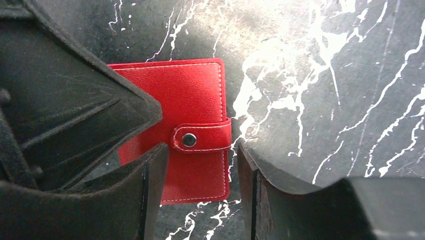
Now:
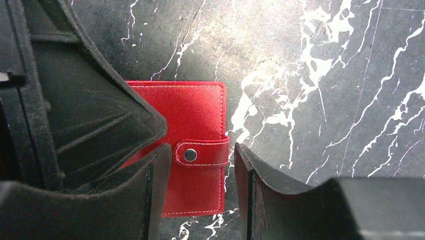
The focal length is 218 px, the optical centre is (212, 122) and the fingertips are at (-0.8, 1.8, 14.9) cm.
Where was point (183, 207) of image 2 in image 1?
[186, 193]
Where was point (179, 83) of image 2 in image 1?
[171, 63]
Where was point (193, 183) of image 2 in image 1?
[194, 169]
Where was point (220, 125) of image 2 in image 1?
[219, 106]
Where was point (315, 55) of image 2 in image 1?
[327, 29]
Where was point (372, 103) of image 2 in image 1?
[394, 81]
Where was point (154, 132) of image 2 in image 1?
[147, 118]
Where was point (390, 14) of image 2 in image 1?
out of view
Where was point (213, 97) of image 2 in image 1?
[210, 76]
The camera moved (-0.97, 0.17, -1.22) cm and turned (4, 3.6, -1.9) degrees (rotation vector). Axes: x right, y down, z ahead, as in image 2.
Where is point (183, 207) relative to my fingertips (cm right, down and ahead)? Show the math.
In image 1: (186, 193)
Lens distortion: small
With the camera's turn undone = (186, 193) rotated by (-4, -3.6, 1.9) degrees = (168, 210)
Shift in x = 168 - 183 = -15 px
Pixels from centre = 168 - 212 = -44 px
Depth = (focal length * move right - pixels from centre * move ahead) / shift = (218 * (-0.97) - (-44) * (-1.22)) / (-15) = (-211.46 - 53.68) / (-15) = -265.14 / (-15) = 17.7 cm
Right of the camera = (x - centre x) * depth / focal length = (183 - 212) * 17.7 / 218 = -2.4 cm
Down from the camera = (y - centre y) * depth / focal length = (207 - 122) * 17.7 / 218 = 6.9 cm
Offset = (right, down, depth) - fingertips = (-2.4, 6.9, 17.7) - (-0.8, 1.8, 14.9) = (-1.6, 5.1, 2.8) cm
Between the fingers? no
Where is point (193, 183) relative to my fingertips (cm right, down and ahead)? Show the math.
In image 1: (194, 169)
Lens distortion: small
With the camera's turn undone = (194, 169) rotated by (-4, -3.6, 1.9) degrees = (178, 185)
Shift in x = 178 - 193 = -15 px
Pixels from centre = 178 - 212 = -34 px
Depth = (focal length * move right - pixels from centre * move ahead) / shift = (218 * (-0.97) - (-34) * (-1.22)) / (-15) = (-211.46 - 41.48) / (-15) = -252.94 / (-15) = 16.9 cm
Right of the camera = (x - centre x) * depth / focal length = (193 - 212) * 16.9 / 218 = -1.5 cm
Down from the camera = (y - centre y) * depth / focal length = (183 - 122) * 16.9 / 218 = 4.7 cm
Offset = (right, down, depth) - fingertips = (-1.5, 4.7, 16.9) - (-0.8, 1.8, 14.9) = (-0.7, 2.9, 2.0) cm
Between the fingers? no
